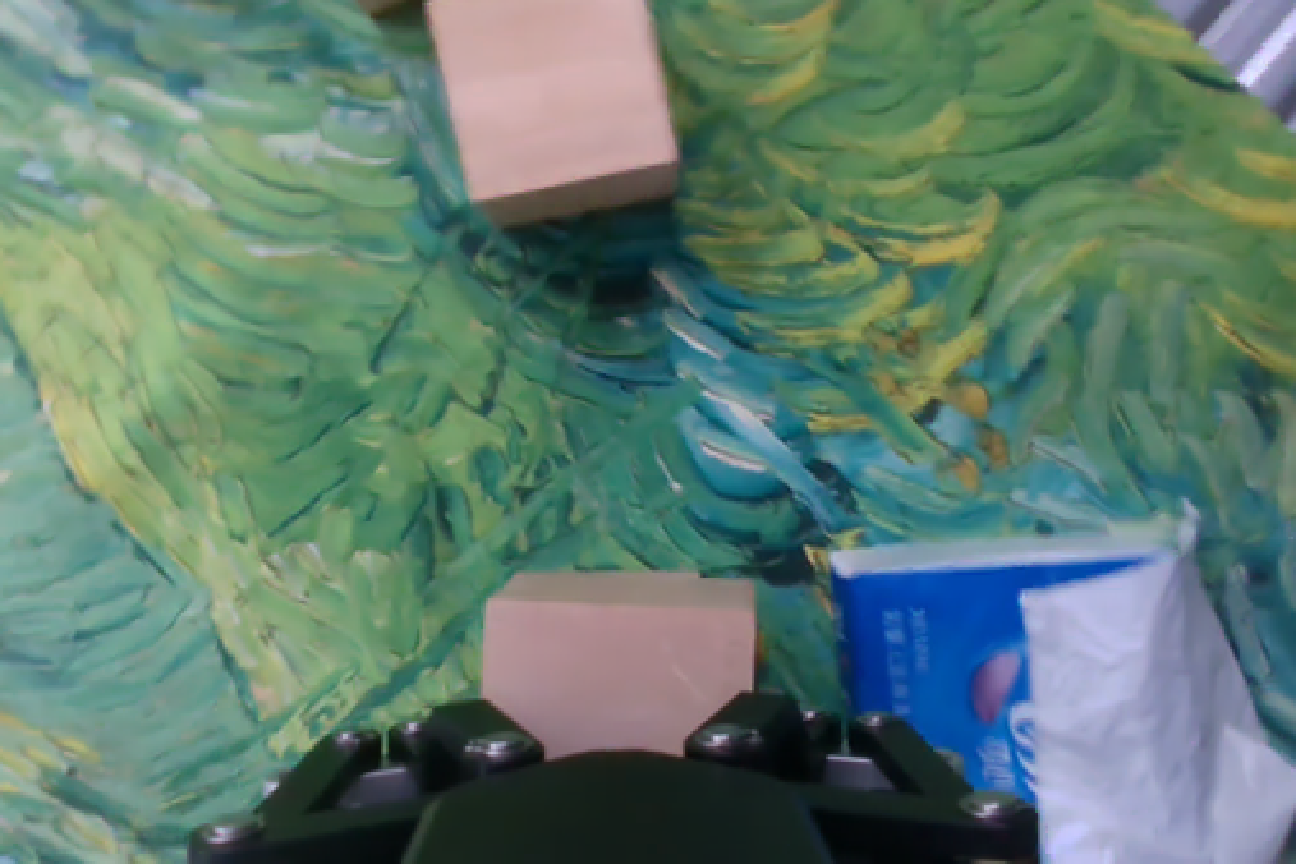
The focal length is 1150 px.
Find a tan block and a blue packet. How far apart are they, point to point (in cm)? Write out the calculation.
Tan block: pixel (550, 49), depth ≈ 32.6 cm
Blue packet: pixel (929, 619), depth ≈ 33.3 cm
Gap in the image plane ≈ 19.5 cm
Depth gap = 33.3 - 32.6 = 0.7 cm
Straight-line distance = √(gap in the image plane² + depth gap²) = √(19.5² + 0.7²) = 19.5 cm
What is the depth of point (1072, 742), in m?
0.328
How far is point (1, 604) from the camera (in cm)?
37.8
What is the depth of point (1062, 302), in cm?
37.9
